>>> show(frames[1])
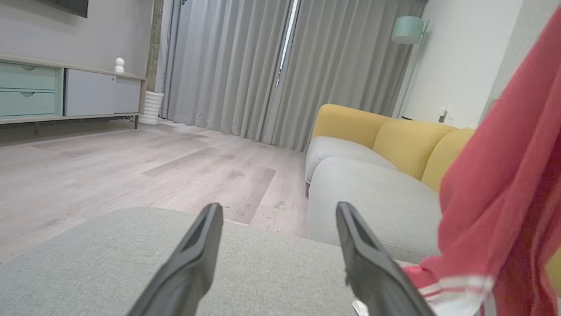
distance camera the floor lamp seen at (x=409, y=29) 2.98 metres
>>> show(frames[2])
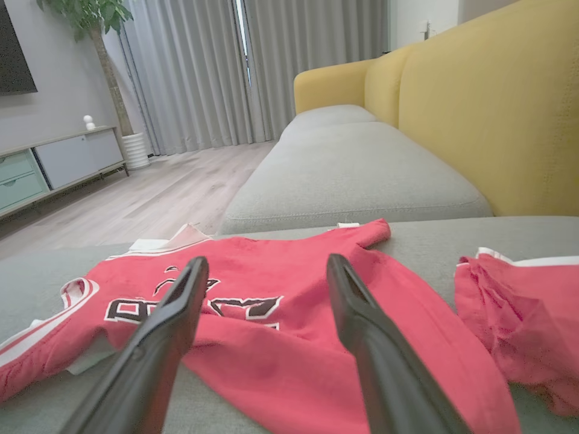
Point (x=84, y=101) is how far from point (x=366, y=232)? 3.45 metres
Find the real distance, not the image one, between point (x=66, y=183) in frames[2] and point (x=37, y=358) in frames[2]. 2.47 metres
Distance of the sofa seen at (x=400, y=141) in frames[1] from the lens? 2.13 metres
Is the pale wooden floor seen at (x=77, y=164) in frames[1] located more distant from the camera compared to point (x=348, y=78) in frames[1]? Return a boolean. false
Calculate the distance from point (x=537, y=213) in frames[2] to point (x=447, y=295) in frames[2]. 0.40 metres
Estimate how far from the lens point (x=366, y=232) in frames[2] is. 0.37 metres
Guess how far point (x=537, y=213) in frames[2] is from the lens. 0.54 metres
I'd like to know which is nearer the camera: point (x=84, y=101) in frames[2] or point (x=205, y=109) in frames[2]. point (x=84, y=101) in frames[2]
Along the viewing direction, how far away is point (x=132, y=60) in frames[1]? 3.08 metres
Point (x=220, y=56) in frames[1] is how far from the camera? 3.71 metres
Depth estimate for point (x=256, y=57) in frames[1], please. 3.68 metres
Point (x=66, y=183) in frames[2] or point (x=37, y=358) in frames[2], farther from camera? point (x=66, y=183) in frames[2]
